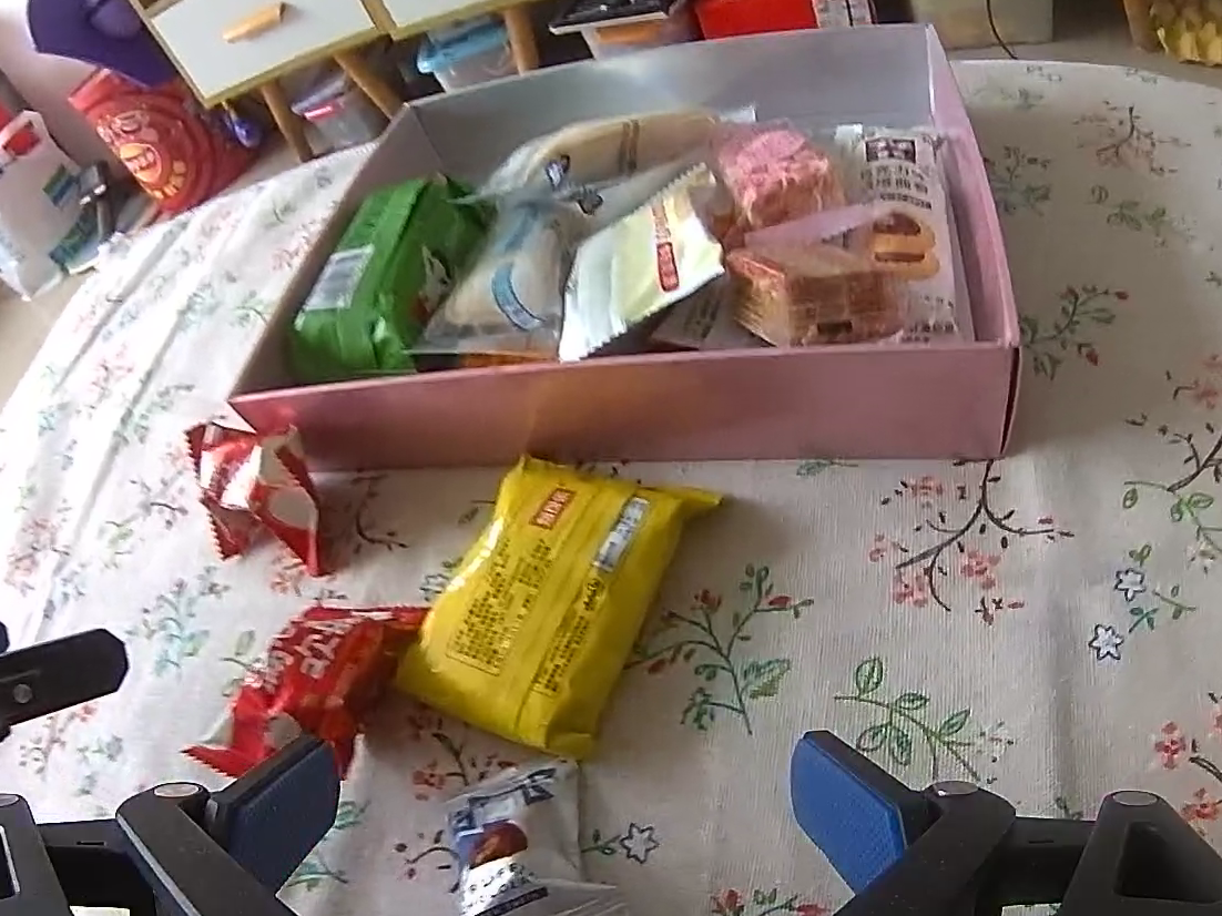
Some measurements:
- Which way should I slide the picture under the crop box to centre the pink cardboard box at (932, 398), left or right?
A) right B) left
- B) left
- If this picture were rotated 180 degrees, would the cookie packet at (254, 478) end up to the left or right of the yellow plastic snack pack?
A) left B) right
- B) right
- If y increases upward from the bottom of the image, is the y of the yellow plastic snack pack minus the y of the cookie packet at (254, 478) positive or negative?
A) negative B) positive
- A) negative
- If the arm swaps the places of the yellow plastic snack pack and the cookie packet at (254, 478), which way does the yellow plastic snack pack travel in the image, right or left?
A) right B) left
- B) left
